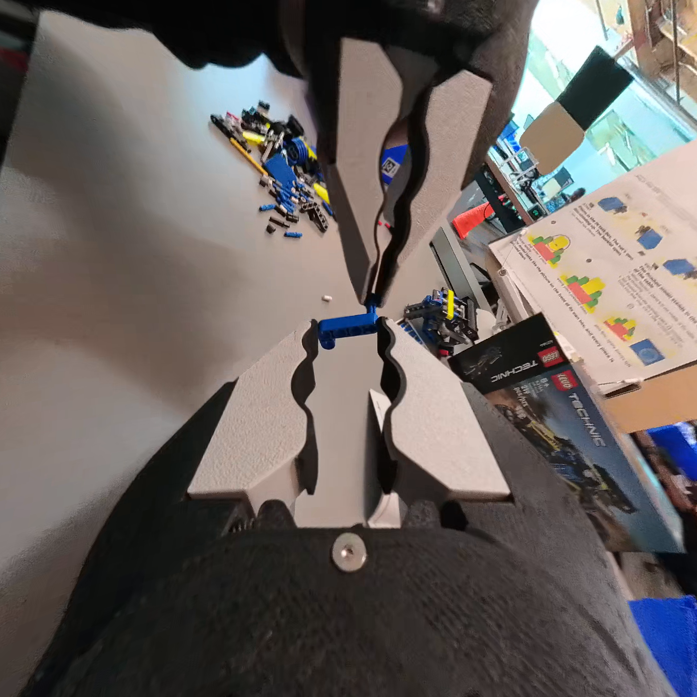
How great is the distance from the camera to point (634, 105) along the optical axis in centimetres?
457.7

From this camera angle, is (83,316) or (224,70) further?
(224,70)

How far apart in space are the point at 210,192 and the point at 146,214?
0.251 feet

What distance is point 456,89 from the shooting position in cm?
11.9

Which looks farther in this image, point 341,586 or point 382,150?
point 382,150

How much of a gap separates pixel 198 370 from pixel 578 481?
0.399 meters

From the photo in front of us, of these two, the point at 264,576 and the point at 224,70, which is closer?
the point at 264,576

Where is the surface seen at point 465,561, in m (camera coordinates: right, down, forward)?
(0.019, 0.035, 0.049)

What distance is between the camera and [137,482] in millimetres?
64

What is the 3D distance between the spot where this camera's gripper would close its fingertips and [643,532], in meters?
0.372

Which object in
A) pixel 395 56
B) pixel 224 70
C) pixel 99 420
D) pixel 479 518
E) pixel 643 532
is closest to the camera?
pixel 479 518

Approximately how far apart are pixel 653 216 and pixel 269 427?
0.619 m

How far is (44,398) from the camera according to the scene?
155mm

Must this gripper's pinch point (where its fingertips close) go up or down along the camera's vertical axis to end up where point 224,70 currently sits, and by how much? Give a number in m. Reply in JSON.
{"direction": "up", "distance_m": 0.383}

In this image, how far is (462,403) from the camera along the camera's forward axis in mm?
85

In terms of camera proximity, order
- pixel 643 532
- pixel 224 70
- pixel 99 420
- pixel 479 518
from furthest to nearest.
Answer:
1. pixel 224 70
2. pixel 643 532
3. pixel 99 420
4. pixel 479 518

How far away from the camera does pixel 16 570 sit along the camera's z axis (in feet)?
0.415

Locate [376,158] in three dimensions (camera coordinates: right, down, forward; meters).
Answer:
(0.012, -0.080, 0.123)

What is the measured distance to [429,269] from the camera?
0.566 metres

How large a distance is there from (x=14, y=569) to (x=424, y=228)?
9.25 inches

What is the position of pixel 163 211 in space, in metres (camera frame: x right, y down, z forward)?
(-0.159, -0.119, 0.252)

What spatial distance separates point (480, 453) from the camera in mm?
71

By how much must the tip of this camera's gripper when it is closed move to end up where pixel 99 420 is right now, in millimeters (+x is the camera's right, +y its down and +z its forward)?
(-141, 55, 13)

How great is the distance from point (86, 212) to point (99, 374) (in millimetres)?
125

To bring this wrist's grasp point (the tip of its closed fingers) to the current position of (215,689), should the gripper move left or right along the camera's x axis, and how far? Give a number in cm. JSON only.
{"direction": "left", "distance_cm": 1.7}

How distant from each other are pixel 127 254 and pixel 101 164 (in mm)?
89

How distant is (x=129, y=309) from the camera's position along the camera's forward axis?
201mm
